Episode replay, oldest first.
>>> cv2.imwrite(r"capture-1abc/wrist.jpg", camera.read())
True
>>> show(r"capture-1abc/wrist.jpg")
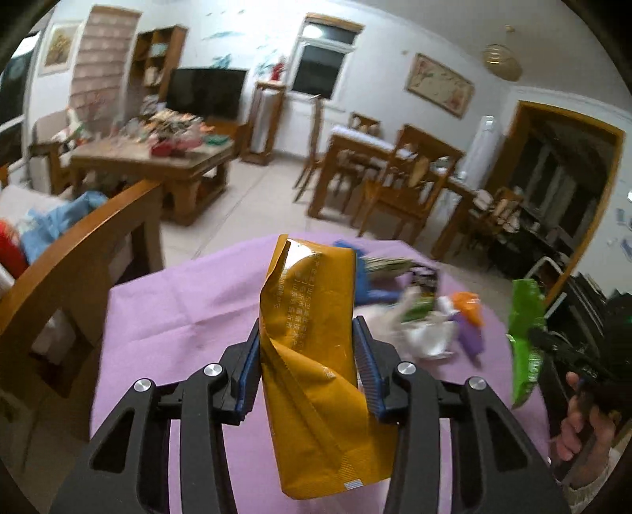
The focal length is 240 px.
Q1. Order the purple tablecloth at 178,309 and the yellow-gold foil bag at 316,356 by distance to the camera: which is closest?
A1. the yellow-gold foil bag

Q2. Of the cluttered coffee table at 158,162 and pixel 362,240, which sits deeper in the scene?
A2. the cluttered coffee table at 158,162

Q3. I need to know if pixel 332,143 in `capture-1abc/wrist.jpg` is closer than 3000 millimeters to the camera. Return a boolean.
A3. true

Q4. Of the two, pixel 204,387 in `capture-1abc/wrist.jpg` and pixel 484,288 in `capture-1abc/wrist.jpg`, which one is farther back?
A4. pixel 484,288 in `capture-1abc/wrist.jpg`

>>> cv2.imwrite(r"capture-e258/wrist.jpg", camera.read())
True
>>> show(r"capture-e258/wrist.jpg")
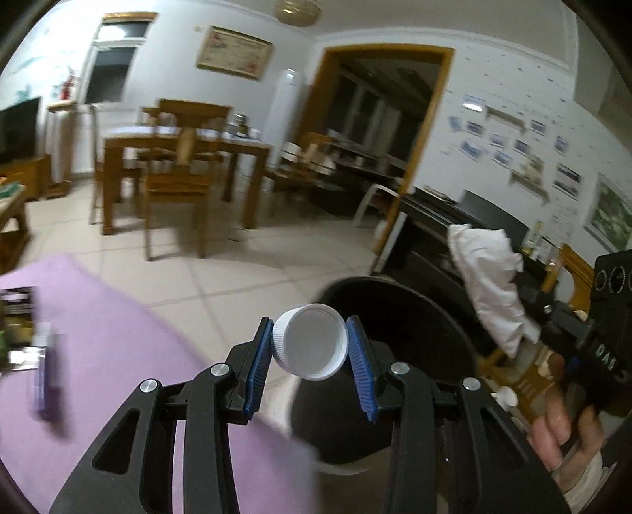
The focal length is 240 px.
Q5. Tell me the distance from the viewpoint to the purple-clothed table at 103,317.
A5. roughly 188 millimeters

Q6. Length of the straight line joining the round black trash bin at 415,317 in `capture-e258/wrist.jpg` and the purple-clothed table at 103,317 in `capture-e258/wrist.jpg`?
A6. roughly 487 millimeters

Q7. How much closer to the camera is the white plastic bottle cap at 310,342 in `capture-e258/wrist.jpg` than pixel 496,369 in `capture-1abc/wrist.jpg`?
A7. 130 millimeters

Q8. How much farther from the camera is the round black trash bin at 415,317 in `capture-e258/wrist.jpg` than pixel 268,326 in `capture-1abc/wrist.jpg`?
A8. 316 millimeters

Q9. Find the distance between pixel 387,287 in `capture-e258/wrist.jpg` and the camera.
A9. roughly 425 millimeters

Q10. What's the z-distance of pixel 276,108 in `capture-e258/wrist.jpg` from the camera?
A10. roughly 2978 millimeters

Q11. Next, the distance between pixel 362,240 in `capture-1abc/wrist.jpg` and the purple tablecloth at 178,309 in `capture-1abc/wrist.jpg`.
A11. roughly 316 millimeters

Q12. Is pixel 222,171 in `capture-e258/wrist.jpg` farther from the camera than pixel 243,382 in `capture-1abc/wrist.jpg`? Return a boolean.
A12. true

